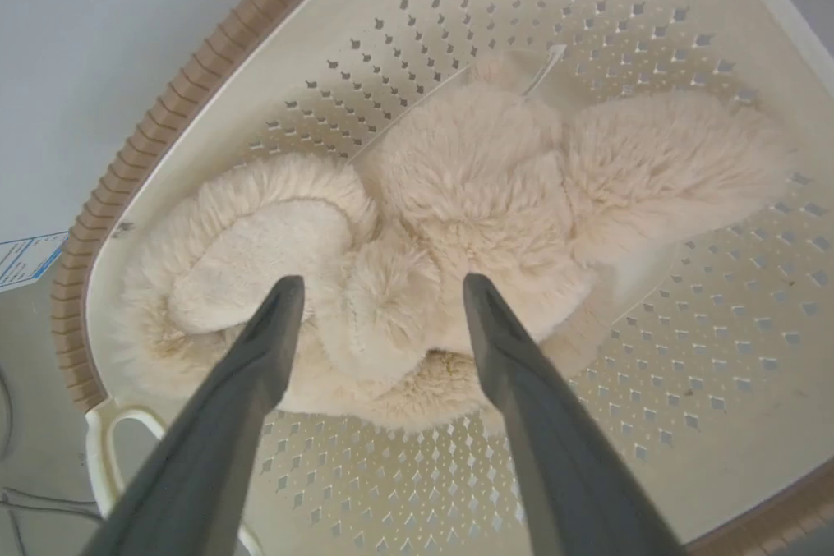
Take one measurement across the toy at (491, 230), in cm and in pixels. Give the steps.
True size ≈ 26.3 cm
Edge pixels: (140, 386), (762, 112)
Size in pixels = √((762 − 140)² + (386 − 112)²) = 680 px
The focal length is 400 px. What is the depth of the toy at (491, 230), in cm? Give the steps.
Depth = focal length × true size ÷ size in pixels = 400 × 26.3 ÷ 680 = 15.5 cm
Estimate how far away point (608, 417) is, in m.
0.206
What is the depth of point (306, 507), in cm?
21.8
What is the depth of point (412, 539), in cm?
21.3
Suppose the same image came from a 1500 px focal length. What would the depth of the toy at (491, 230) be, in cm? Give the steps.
Depth = focal length × true size ÷ size in pixels = 1500 × 26.3 ÷ 680 = 58.0 cm
